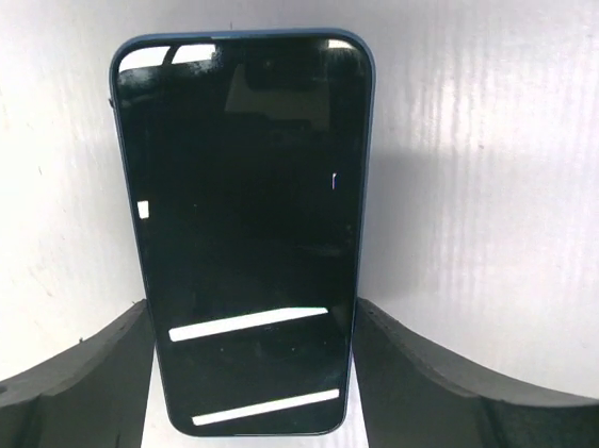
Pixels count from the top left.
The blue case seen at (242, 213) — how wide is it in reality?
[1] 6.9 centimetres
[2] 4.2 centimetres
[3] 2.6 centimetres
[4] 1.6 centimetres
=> [1]
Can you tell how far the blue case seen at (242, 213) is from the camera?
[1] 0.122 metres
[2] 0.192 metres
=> [1]
